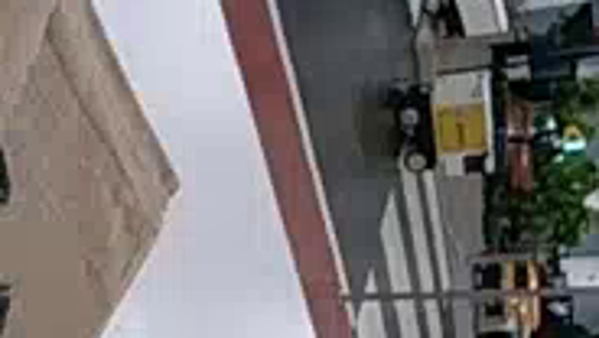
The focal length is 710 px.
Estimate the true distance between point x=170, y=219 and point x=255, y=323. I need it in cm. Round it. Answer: about 15 cm
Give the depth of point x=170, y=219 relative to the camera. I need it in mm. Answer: about 443 mm
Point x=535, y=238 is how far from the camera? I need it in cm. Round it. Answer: about 1050 cm
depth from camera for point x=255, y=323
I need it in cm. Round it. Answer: about 55 cm
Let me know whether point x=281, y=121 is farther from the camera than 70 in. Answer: yes
